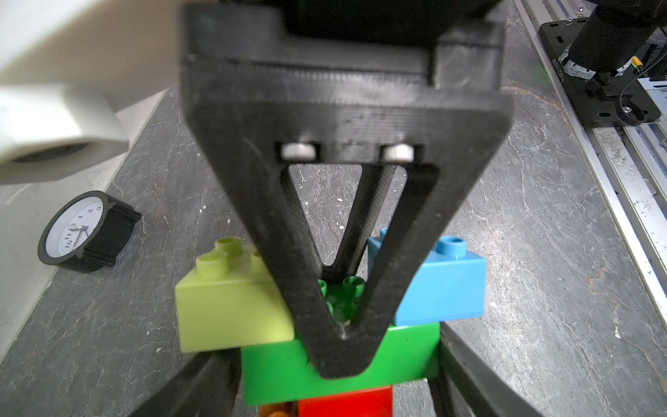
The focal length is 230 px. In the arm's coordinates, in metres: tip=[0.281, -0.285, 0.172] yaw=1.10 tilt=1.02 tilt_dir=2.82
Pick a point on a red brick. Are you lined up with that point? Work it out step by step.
Red brick: at (346, 402)
Spot straight below the gripper: (332, 331)
Gap right in the image ≈ 0.006 m
Gap up in the image ≈ -0.019 m
Image right, in the arm's axes = (cos(yaw), sin(yaw)) = (cos(1.10), sin(1.10)) = (0.454, 0.891)
Image up, in the arm's axes = (-sin(yaw), cos(yaw)) = (-0.891, 0.454)
Move = gap right * image right + gap up * image up = 0.006 * (0.454, 0.891) + (-0.019) * (-0.891, 0.454) = (0.020, -0.003) m
Target = tip + move = (0.281, -0.285) + (0.020, -0.003) = (0.301, -0.288) m
Length of the move = sqrt(0.020^2 + (-0.003)^2) = 0.02022 m
Lined up (within 0.02 m)? 0.02022 >= 0.02, so no
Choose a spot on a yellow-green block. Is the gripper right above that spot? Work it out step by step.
Yellow-green block: at (231, 303)
Spot straight below the gripper: (332, 331)
Gap right in the image ≈ -0.019 m
Gap up in the image ≈ 0.005 m
Image right, in the arm's axes = (cos(yaw), sin(yaw)) = (cos(1.10), sin(1.10)) = (0.454, 0.891)
Image up, in the arm's axes = (-sin(yaw), cos(yaw)) = (-0.891, 0.454)
Move = gap right * image right + gap up * image up = -0.019 * (0.454, 0.891) + 0.005 * (-0.891, 0.454) = (-0.013, -0.015) m
Target = tip + move = (0.281, -0.285) + (-0.013, -0.015) = (0.268, -0.300) m
Length of the move = sqrt((-0.013)^2 + (-0.015)^2) = 0.01985 m
Lined up (within 0.02 m)? 0.01985 < 0.02, so yes
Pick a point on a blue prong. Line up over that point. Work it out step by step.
Blue prong: at (440, 285)
Spot straight below the gripper: (332, 331)
Gap right in the image ≈ 0.040 m
Gap up in the image ≈ 0.010 m
Image right, in the arm's axes = (cos(yaw), sin(yaw)) = (cos(1.10), sin(1.10)) = (0.454, 0.891)
Image up, in the arm's axes = (-sin(yaw), cos(yaw)) = (-0.891, 0.454)
Move = gap right * image right + gap up * image up = 0.040 * (0.454, 0.891) + 0.010 * (-0.891, 0.454) = (0.009, 0.040) m
Target = tip + move = (0.281, -0.285) + (0.009, 0.040) = (0.290, -0.245) m
Length of the move = sqrt(0.009^2 + 0.040^2) = 0.041 m
Lined up already (within 0.02 m)? 0.041 >= 0.02, so no
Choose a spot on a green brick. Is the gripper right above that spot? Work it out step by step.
Green brick: at (407, 350)
Spot straight below the gripper: (332, 331)
Gap right in the image ≈ 0.028 m
Gap up in the image ≈ -0.006 m
Image right, in the arm's axes = (cos(yaw), sin(yaw)) = (cos(1.10), sin(1.10)) = (0.454, 0.891)
Image up, in the arm's axes = (-sin(yaw), cos(yaw)) = (-0.891, 0.454)
Move = gap right * image right + gap up * image up = 0.028 * (0.454, 0.891) + (-0.006) * (-0.891, 0.454) = (0.018, 0.022) m
Target = tip + move = (0.281, -0.285) + (0.018, 0.022) = (0.299, -0.263) m
Length of the move = sqrt(0.018^2 + 0.022^2) = 0.028 m
Lined up (within 0.02 m)? 0.028 >= 0.02, so no
